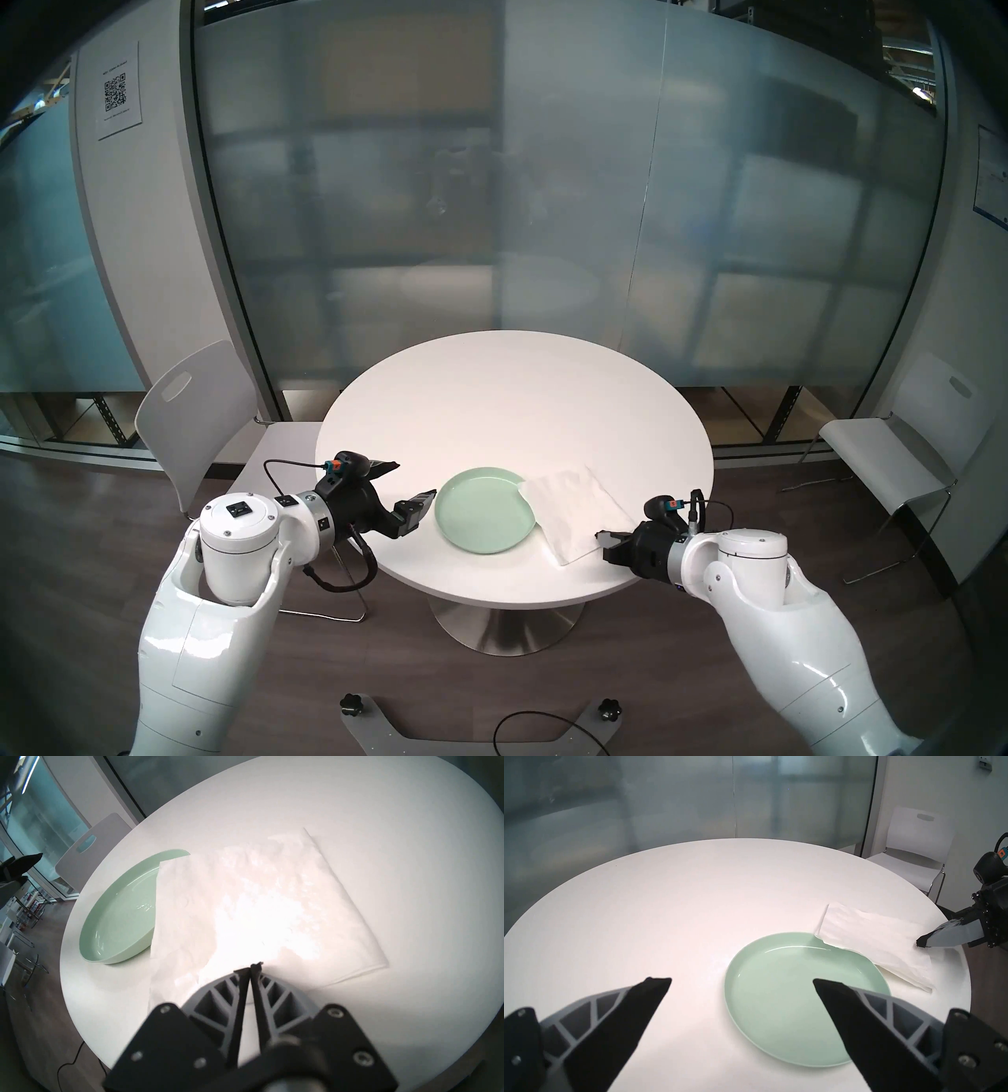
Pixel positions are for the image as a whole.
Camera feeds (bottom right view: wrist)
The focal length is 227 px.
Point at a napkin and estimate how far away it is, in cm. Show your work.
Position in the image: (874, 935)
Edge pixels: (825, 910), (931, 962)
Size in pixels = sqrt((931 - 825)^2 + (962 - 910)^2) = 118 px
Physical size: about 18.7 cm
Depth = focal length * physical size / size in pixels = 227 * 18.7 / 118 = 36.0 cm
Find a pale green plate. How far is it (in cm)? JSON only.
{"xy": [792, 1000], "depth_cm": 25.7}
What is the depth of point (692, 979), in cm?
29.4
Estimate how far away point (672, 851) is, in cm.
76.5
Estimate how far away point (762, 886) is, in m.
0.515
